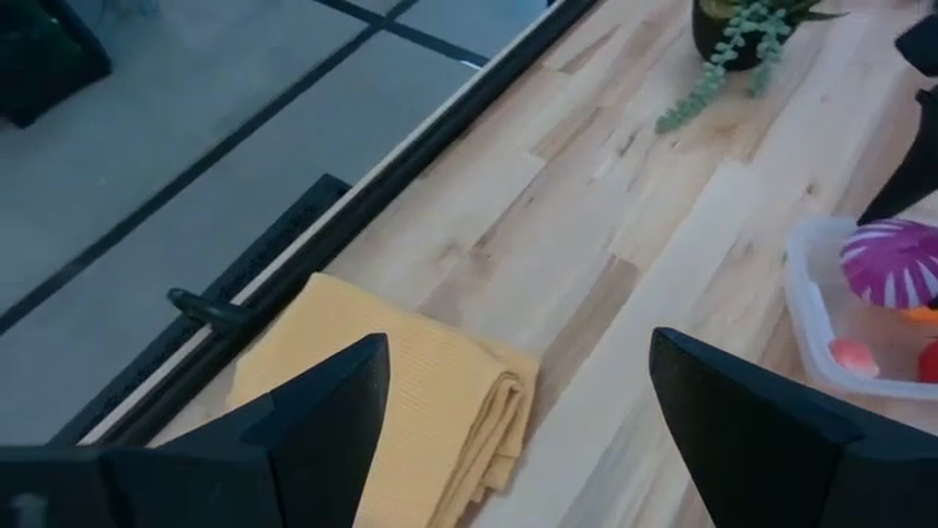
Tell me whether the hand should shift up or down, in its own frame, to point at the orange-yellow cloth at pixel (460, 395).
down
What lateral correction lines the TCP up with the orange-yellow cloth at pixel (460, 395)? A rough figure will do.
left 2 cm
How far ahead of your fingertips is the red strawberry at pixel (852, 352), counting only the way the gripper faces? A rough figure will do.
approx. 17 cm
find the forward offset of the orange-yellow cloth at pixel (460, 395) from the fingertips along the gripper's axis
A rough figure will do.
approx. 16 cm
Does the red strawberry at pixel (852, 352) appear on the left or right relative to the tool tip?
right
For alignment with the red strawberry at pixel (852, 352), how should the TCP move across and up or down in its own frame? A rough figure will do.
right 23 cm, down 10 cm
